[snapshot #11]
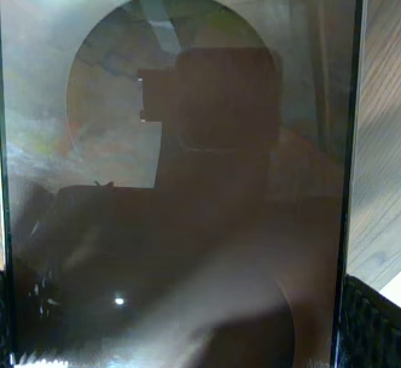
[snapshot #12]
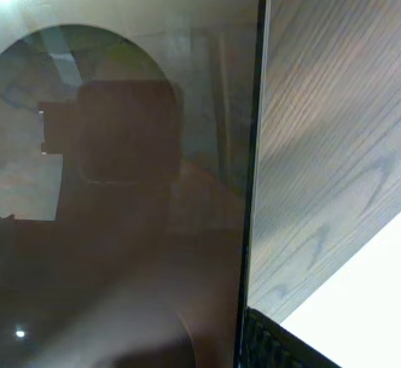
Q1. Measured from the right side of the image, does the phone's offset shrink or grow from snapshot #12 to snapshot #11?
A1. shrink

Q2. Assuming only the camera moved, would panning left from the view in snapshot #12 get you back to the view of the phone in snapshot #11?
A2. yes

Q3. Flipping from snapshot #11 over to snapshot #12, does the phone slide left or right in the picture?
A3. left

